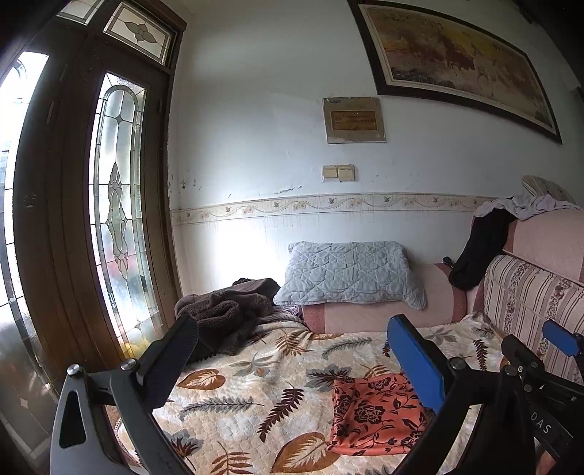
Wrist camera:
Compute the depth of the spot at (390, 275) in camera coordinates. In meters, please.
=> ~0.857 meters.
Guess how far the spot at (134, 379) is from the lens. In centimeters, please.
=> ~6.0 centimeters.
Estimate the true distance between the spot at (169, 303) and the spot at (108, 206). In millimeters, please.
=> ~712 millimeters.
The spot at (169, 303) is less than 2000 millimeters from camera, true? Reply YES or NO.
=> YES.
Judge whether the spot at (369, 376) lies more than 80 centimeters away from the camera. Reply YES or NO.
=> NO.
